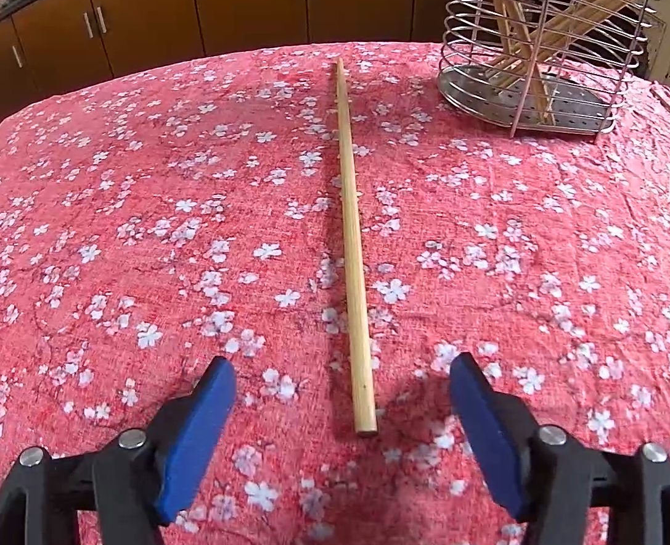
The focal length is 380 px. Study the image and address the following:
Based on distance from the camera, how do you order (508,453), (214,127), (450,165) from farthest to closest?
(214,127)
(450,165)
(508,453)

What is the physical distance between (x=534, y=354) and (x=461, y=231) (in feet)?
0.203

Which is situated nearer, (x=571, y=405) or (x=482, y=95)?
(x=571, y=405)

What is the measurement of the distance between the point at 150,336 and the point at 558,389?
0.491 feet

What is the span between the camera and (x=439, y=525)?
0.091m

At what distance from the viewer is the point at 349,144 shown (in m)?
0.189

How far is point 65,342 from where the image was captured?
12.7cm

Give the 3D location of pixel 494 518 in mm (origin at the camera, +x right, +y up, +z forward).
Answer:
(48, -75, 90)

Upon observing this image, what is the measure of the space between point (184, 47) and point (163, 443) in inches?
54.49

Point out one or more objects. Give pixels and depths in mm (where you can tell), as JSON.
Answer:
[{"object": "wire utensil holder", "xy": [542, 41]}, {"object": "worktop", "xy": [68, 263], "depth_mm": 151}]

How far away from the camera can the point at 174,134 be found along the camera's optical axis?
21.2 centimetres

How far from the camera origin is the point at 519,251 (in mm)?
150

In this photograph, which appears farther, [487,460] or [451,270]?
[451,270]

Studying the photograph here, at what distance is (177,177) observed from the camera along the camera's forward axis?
18.5cm

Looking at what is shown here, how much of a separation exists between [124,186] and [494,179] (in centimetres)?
19.9

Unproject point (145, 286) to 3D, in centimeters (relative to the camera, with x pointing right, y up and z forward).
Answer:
(-7.8, -0.6, 14.4)

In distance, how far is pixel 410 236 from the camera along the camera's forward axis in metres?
0.157

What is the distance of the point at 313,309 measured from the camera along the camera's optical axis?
0.448 ft
